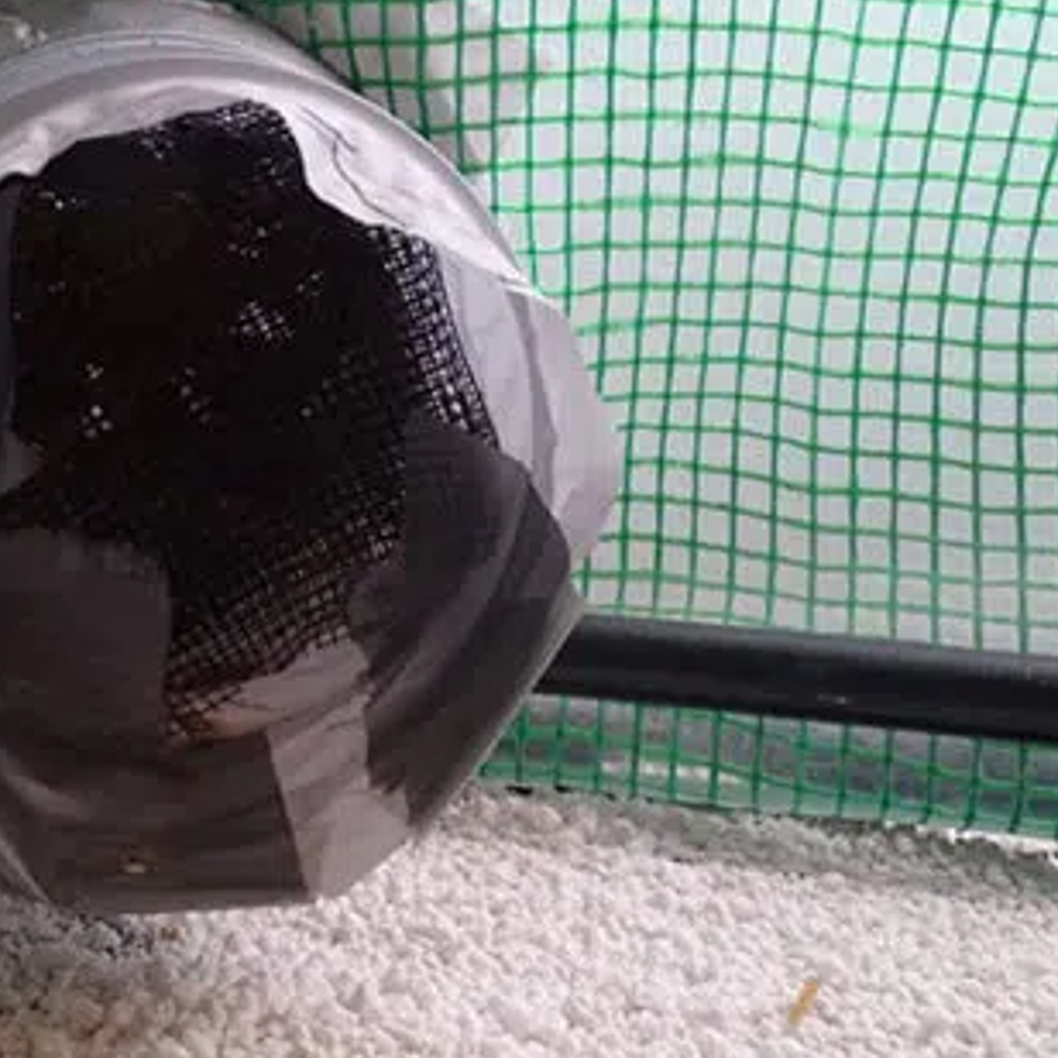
Prompt: What's the camera depth reading for the wire mesh filter?
A) 31.9cm B) 7.7cm C) 65.2cm D) 15.6cm
Response: A

Prompt: Give me the range from the camera to point 437,575.
A) 29.2cm B) 47.3cm
Response: A

Prompt: From where this photo was taken, how far away is point 881,149?
A) 17.0cm B) 33.9cm
Response: B

Prompt: distance from camera to point 49,307?
A) 49.9cm B) 20.8cm C) 77.3cm D) 32.2cm
Response: D

Prompt: Could you estimate how far point 1028,32 is from the camera?
A) 33.2cm B) 18.4cm C) 10.2cm
Response: A

